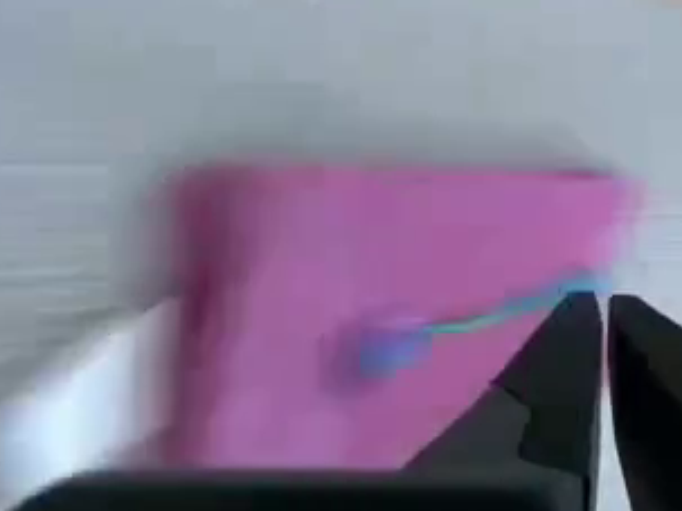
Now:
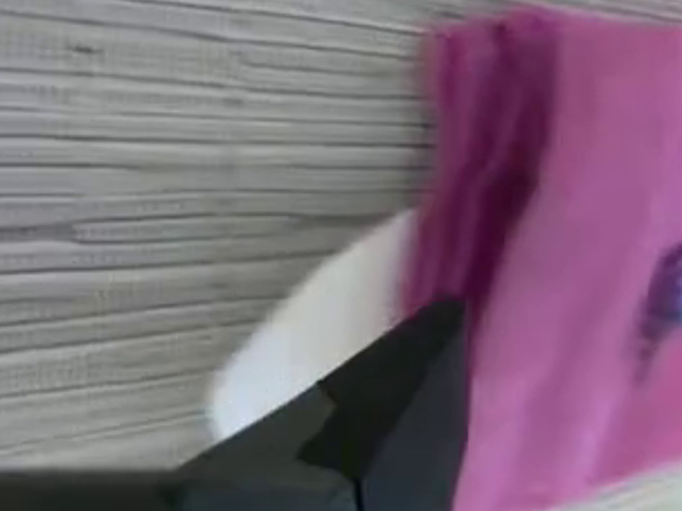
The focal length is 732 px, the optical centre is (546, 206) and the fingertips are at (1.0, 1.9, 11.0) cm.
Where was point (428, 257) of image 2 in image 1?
[187, 345]
